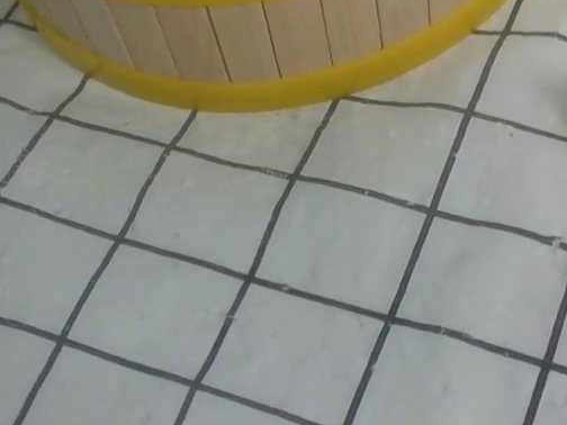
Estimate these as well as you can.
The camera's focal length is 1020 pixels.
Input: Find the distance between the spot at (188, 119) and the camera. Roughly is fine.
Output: 15 in
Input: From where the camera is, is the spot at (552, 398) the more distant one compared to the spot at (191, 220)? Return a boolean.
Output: False
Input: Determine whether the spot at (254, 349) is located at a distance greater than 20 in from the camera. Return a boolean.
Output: False
